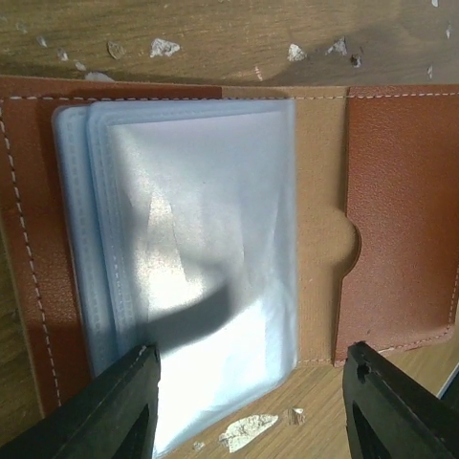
Along the line the hand is pointing, how far ahead of the fingertips does the brown wallet lie? Tell me briefly. 5.1 centimetres.
From the wrist camera view, is the brown wallet on the gripper's left side? no
